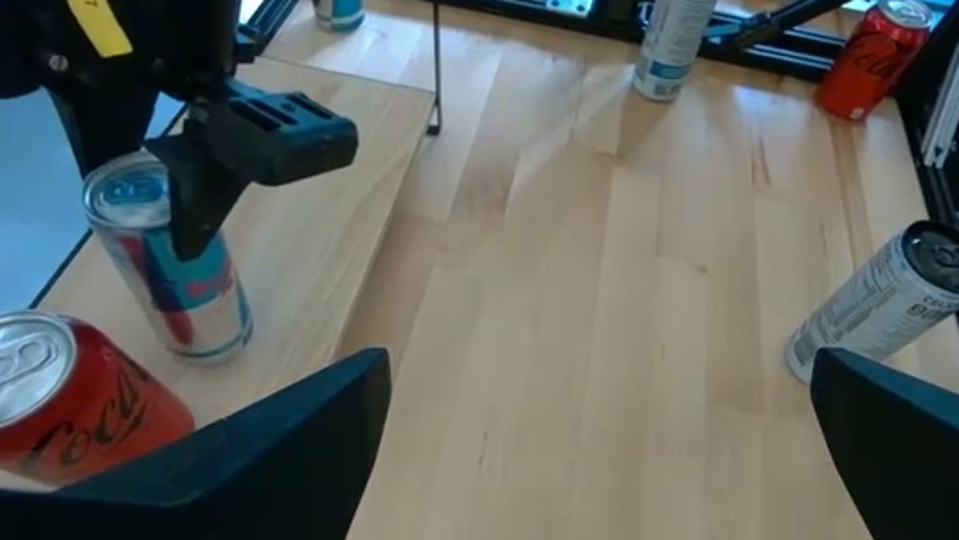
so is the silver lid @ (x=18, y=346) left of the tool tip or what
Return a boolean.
true
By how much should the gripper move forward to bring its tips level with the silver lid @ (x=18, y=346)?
about 118mm
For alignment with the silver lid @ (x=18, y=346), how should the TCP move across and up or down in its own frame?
left by 229mm / down by 56mm
